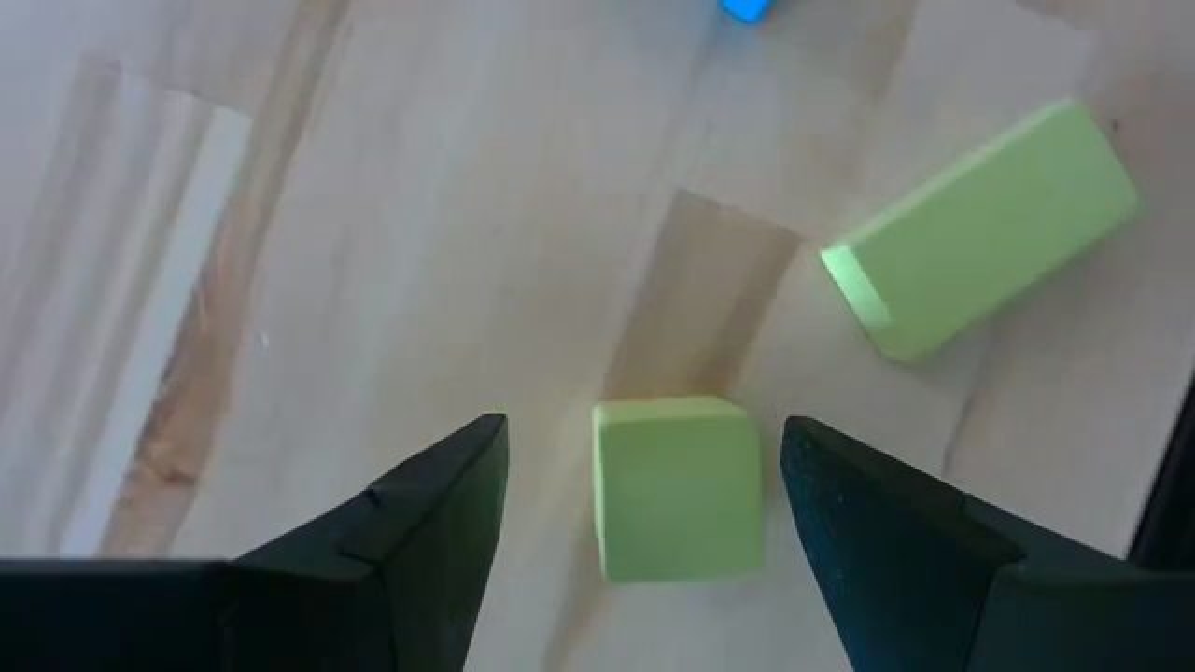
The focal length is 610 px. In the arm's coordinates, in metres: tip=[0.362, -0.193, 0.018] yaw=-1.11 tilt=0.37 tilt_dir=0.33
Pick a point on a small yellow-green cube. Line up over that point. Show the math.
Small yellow-green cube: pixel (676, 490)
Where the gripper would land: (657, 446)
Gap right in the image ≈ 0.003 m
Gap up in the image ≈ -0.007 m
Image right, in the arm's axes = (cos(yaw), sin(yaw)) = (cos(-1.11), sin(-1.11)) = (0.445, -0.896)
Image up, in the arm's axes = (-sin(yaw), cos(yaw)) = (0.896, 0.445)
Move = gap right × image right + gap up × image up = 0.003 × (0.445, -0.896) + (-0.007) × (0.896, 0.445) = (-0.005, -0.006) m
Target = tip + move = (0.362, -0.193) + (-0.005, -0.006) = (0.357, -0.199) m
Length of the move = √((-0.005)² + (-0.006)²) = 0.008 m
Already lined up (within 0.02 m)? 0.008 < 0.02, so yes
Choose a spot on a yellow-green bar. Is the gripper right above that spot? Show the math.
Yellow-green bar: pixel (981, 228)
Where the gripper would land: (657, 446)
Gap right in the image ≈ 0.070 m
Gap up in the image ≈ 0.044 m
Image right, in the arm's axes = (cos(yaw), sin(yaw)) = (cos(-1.11), sin(-1.11)) = (0.445, -0.896)
Image up, in the arm's axes = (-sin(yaw), cos(yaw)) = (0.896, 0.445)
Move = gap right × image right + gap up × image up = 0.070 × (0.445, -0.896) + 0.044 × (0.896, 0.445) = (0.071, -0.043) m
Target = tip + move = (0.362, -0.193) + (0.071, -0.043) = (0.433, -0.236) m
Length of the move = √(0.071² + (-0.043)²) = 0.083 m
Lined up (within 0.02 m)? 0.083 ≥ 0.02, so no
